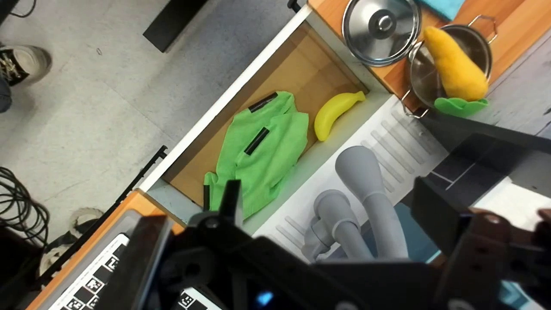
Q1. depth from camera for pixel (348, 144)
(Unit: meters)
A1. about 0.433 metres

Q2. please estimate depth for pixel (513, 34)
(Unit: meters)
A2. about 0.407 metres

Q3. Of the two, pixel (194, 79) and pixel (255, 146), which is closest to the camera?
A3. pixel (255, 146)

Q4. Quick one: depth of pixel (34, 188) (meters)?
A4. about 0.996 metres

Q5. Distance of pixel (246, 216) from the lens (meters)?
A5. about 0.510 metres

